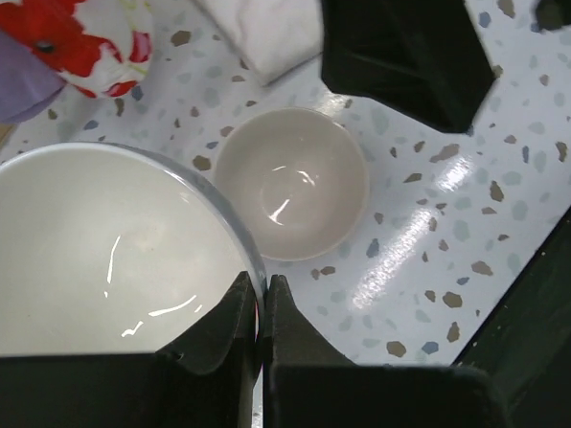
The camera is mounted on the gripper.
[request] If you stretched a string from the point at x=91, y=335 straight to the point at x=280, y=63, how long would it be?
A) 27.6 centimetres
B) 48.7 centimetres
[reply] A) 27.6 centimetres
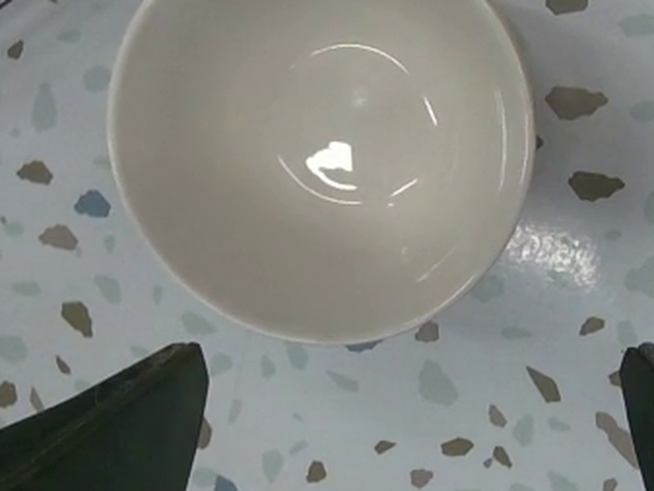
[request] If you stretched a string from the point at x=612, y=90 straight to the point at x=519, y=295, how long would it be?
A) 2.1 centimetres
B) 8.4 centimetres
C) 1.0 centimetres
D) 4.2 centimetres
[reply] B) 8.4 centimetres
